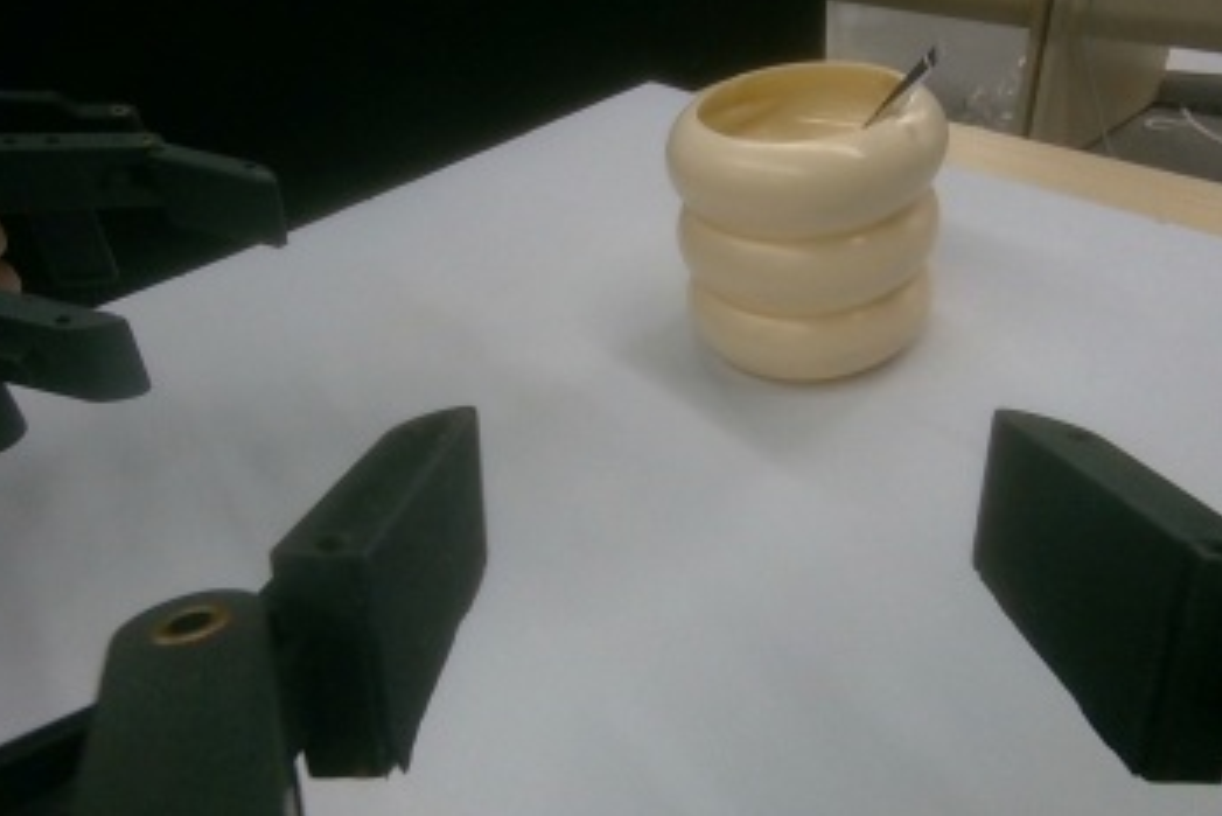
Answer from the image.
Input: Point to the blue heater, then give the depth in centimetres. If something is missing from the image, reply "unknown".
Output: unknown
